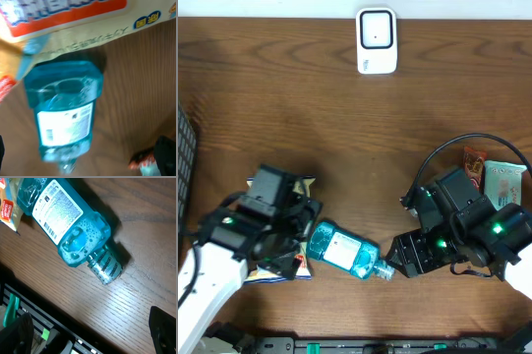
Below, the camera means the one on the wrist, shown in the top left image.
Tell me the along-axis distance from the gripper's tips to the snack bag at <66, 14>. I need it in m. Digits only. 0.042
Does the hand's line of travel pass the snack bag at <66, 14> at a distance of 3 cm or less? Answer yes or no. No
